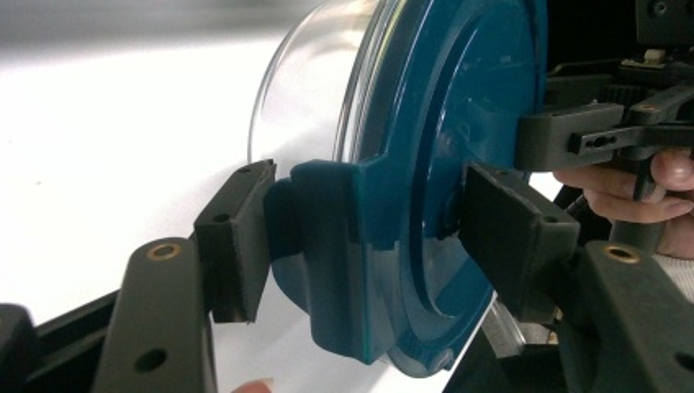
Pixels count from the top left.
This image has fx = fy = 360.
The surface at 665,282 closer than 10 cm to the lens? yes
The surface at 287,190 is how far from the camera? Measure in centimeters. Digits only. 9.6
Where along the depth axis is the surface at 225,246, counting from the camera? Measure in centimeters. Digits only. 7.6
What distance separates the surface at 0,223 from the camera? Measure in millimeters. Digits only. 124
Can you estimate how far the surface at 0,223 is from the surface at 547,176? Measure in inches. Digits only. 19.1
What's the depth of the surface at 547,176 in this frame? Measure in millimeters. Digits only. 436
